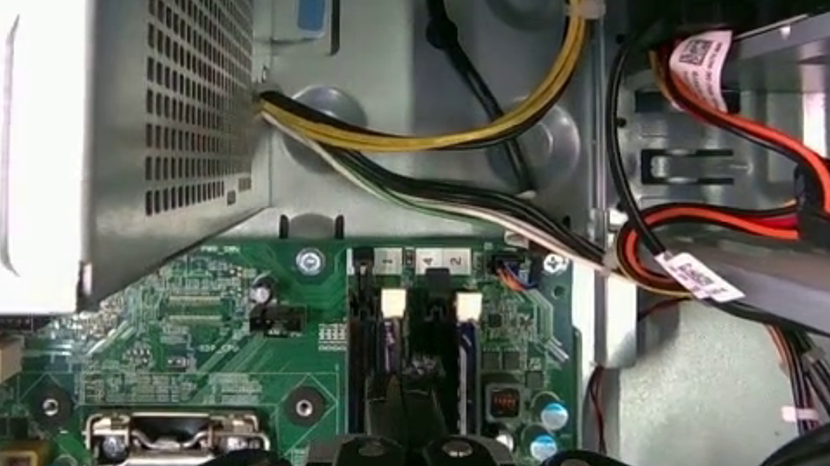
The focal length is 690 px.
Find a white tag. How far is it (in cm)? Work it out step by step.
Pixel: (697, 59)
Edges: (669, 66), (721, 70)
Apparent size = √((721 − 669)² + (70 − 66)²) = 52 px
Physical size ≈ 1.2 cm
Depth = focal length × physical size ÷ apparent size = 690 × 1.2 ÷ 52 = 15.9 cm
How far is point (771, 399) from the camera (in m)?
0.223
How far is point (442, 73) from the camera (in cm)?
21.9
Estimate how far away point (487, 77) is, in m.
0.219
